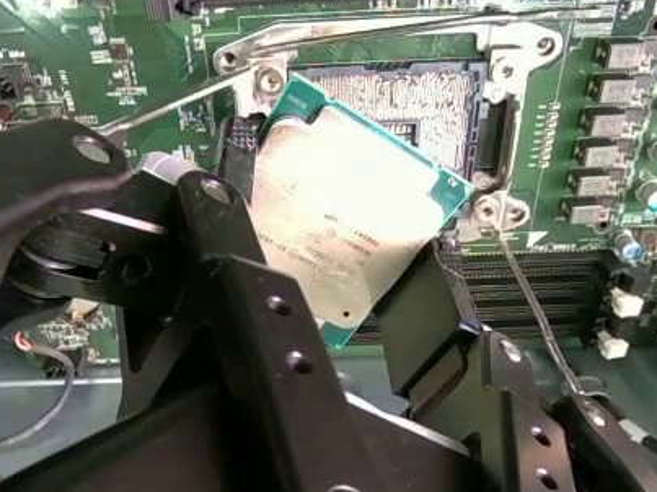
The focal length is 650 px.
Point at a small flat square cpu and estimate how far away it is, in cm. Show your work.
Position in the image: (352, 197)
Edges: (252, 166), (406, 268)
Size in the image = sqrt((406 - 252)^2 + (268 - 166)^2) = 185 px
Real size ≈ 4.3 cm
Depth = focal length * real size / size in the image = 650 * 4.3 / 185 = 15.1 cm
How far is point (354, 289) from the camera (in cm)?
15.5
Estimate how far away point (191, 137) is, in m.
0.203
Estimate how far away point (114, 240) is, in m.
0.110
